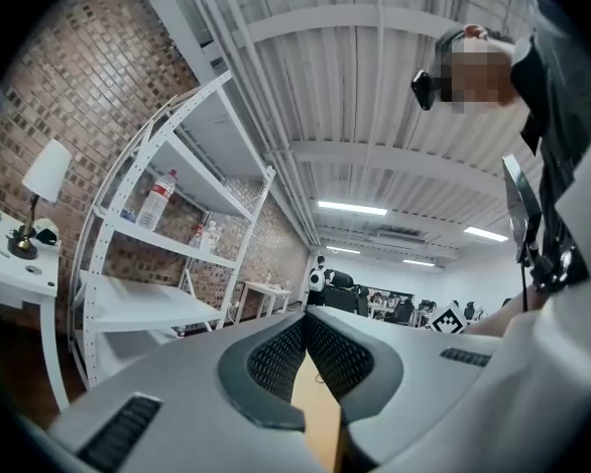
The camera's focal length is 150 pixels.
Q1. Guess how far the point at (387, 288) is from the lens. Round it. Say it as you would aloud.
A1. four hundred twenty-one centimetres

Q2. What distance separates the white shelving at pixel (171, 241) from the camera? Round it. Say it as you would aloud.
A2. sixty-two centimetres

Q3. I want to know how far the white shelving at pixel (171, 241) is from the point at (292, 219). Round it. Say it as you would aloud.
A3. three hundred eighteen centimetres

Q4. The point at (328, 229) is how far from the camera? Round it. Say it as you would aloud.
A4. four hundred seventy-four centimetres

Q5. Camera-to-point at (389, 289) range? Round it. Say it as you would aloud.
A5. four hundred nineteen centimetres

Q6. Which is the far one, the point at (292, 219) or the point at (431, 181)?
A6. the point at (292, 219)

